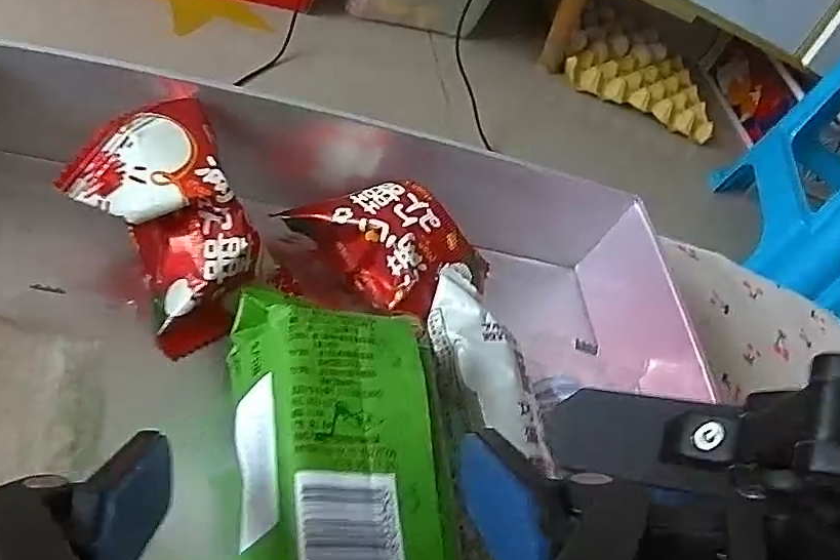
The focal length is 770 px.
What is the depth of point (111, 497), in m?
0.099
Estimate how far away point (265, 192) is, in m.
0.248
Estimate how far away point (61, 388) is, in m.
0.170
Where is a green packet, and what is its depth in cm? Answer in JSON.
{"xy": [349, 521], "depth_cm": 15.0}
